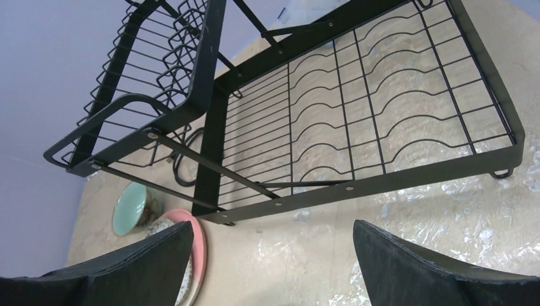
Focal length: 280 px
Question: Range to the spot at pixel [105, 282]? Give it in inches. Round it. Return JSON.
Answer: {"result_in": 3}

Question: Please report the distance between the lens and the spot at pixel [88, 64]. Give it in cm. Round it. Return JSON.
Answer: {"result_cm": 64}

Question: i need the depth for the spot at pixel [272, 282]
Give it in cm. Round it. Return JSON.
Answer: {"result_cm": 38}

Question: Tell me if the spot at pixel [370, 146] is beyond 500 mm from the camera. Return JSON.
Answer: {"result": false}

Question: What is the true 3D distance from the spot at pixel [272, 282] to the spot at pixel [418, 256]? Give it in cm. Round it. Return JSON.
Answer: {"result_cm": 33}

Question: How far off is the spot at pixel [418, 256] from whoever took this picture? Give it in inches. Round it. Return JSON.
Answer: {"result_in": 3}

